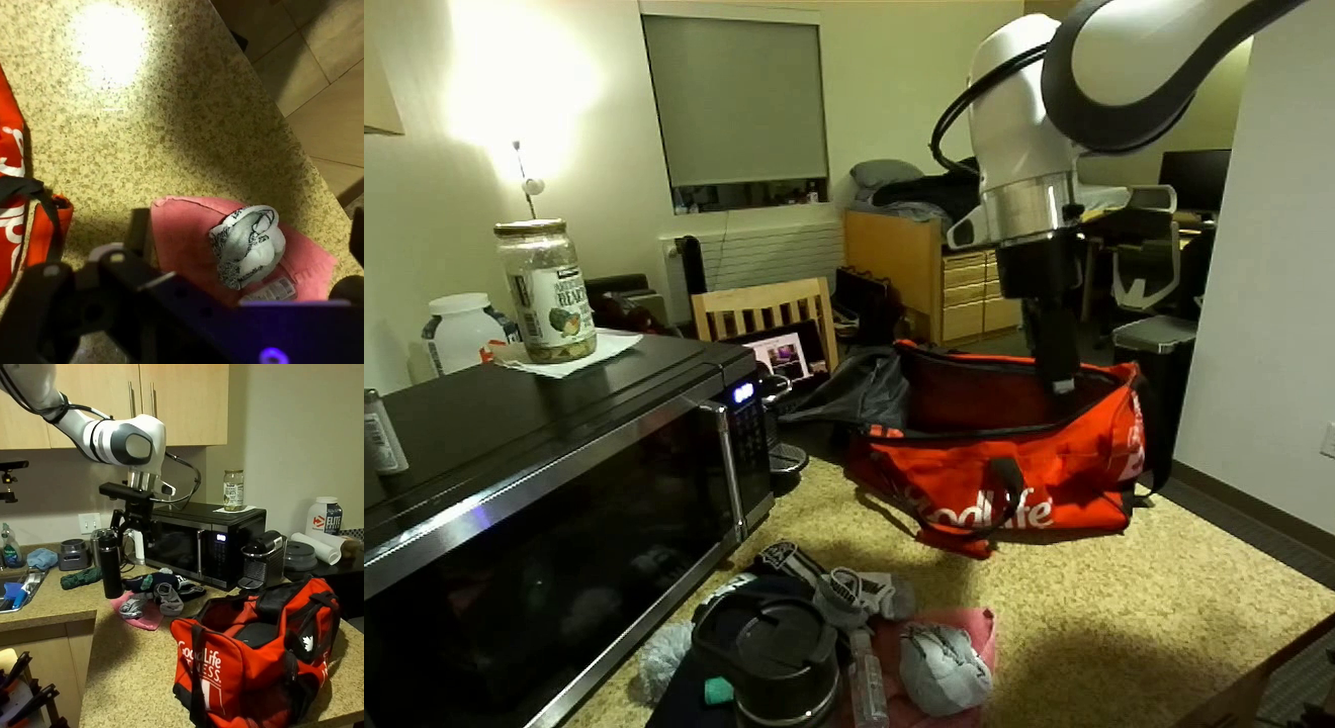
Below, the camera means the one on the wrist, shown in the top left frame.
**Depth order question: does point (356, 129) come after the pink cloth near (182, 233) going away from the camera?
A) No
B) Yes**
B)

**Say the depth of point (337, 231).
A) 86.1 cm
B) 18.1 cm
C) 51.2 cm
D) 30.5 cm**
C)

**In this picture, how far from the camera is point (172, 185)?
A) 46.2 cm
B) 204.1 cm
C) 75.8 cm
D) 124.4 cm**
A)

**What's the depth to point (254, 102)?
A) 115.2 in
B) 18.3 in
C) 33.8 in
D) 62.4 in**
B)

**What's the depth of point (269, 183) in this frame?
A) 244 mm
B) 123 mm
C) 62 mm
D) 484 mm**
D)

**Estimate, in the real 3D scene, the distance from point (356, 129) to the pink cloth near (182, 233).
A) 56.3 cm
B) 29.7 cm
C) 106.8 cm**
A)

